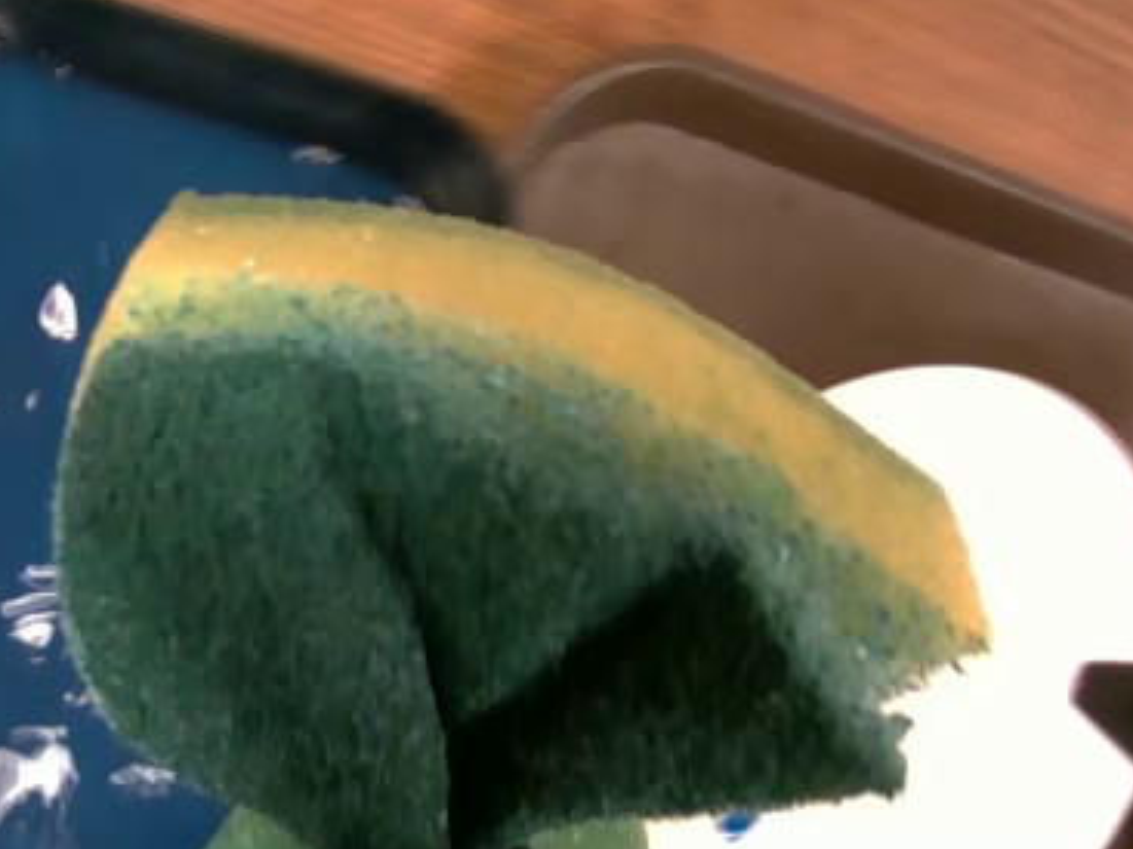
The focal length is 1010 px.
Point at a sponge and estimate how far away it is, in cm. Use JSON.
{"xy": [510, 581], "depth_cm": 7.8}
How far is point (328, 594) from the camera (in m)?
0.077
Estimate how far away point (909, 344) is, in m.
0.267
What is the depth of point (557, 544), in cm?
7.6
